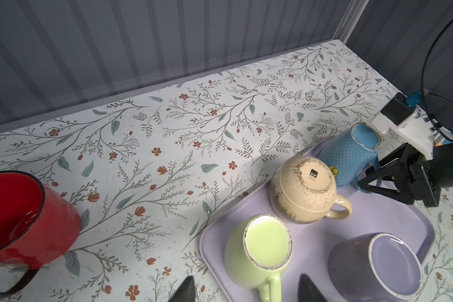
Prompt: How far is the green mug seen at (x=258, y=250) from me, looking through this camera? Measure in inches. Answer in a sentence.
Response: Seen from the camera, the green mug seen at (x=258, y=250) lies at a depth of 8 in.

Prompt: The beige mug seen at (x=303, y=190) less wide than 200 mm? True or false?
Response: True.

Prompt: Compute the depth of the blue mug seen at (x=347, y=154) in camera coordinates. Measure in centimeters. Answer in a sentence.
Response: The blue mug seen at (x=347, y=154) has a depth from the camera of 33 cm.

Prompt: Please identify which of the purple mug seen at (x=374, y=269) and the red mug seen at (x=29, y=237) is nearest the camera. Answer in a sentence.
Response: Of the purple mug seen at (x=374, y=269) and the red mug seen at (x=29, y=237), the lower depth value goes to the red mug.

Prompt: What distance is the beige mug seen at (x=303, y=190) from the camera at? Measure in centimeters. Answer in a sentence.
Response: The beige mug seen at (x=303, y=190) appears at a camera distance of 27 cm.

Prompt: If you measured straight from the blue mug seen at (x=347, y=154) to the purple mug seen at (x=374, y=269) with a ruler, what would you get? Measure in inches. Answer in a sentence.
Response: From the blue mug seen at (x=347, y=154) to the purple mug seen at (x=374, y=269) it is 7 in.

